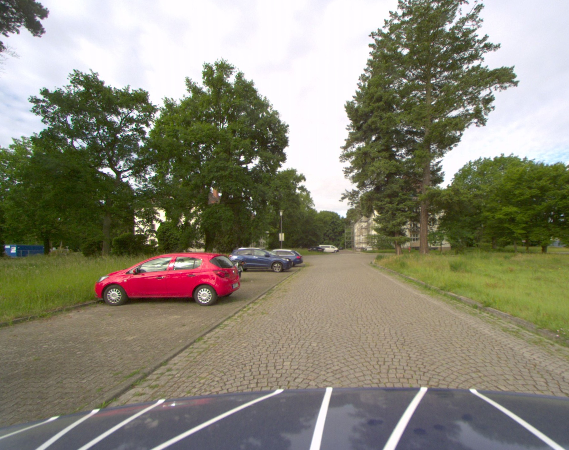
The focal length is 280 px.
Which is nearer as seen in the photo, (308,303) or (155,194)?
(308,303)

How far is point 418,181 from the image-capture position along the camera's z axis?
1200 inches

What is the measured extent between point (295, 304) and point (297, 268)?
1404 centimetres

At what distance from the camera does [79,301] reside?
29.0 ft

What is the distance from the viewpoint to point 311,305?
783 centimetres

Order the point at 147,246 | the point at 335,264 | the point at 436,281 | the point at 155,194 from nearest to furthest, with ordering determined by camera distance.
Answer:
the point at 436,281
the point at 335,264
the point at 155,194
the point at 147,246

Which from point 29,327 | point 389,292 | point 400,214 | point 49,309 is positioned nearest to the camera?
point 29,327

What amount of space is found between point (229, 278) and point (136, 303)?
2.52m

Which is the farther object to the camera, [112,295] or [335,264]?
[335,264]

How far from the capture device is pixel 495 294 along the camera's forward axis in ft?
24.0

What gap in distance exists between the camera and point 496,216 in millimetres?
30917

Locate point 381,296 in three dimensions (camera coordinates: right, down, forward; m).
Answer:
(3.25, 2.36, 8.76)

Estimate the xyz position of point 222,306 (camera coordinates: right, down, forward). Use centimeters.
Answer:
(-177, 246, 864)

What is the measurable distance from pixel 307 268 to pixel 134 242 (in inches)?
978

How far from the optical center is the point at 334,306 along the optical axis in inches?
294

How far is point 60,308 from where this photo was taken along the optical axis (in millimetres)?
8134

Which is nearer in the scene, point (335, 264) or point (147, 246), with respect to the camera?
point (335, 264)

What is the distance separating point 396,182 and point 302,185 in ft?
163

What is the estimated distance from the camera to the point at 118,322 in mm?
7165

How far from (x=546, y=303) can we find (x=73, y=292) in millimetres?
12878

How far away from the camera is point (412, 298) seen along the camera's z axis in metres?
8.20

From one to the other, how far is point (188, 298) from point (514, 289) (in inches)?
405

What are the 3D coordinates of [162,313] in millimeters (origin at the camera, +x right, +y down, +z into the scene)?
(-3162, 2394, 7945)
